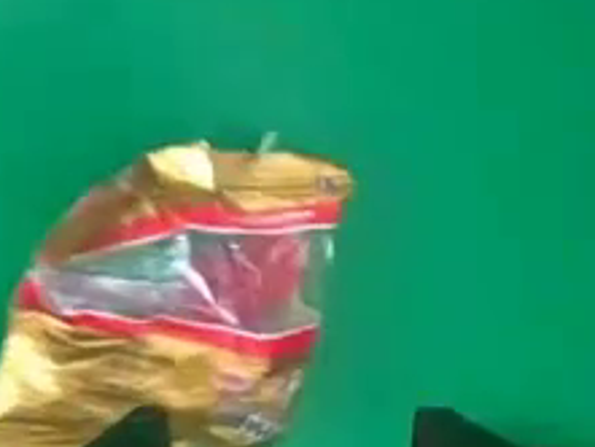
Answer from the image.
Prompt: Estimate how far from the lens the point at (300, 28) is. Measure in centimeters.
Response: 19.2 centimeters

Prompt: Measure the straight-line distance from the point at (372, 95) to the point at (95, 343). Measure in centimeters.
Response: 8.4 centimeters

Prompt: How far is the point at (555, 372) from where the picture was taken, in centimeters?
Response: 22.6 centimeters

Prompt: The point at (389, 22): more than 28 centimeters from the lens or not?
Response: no

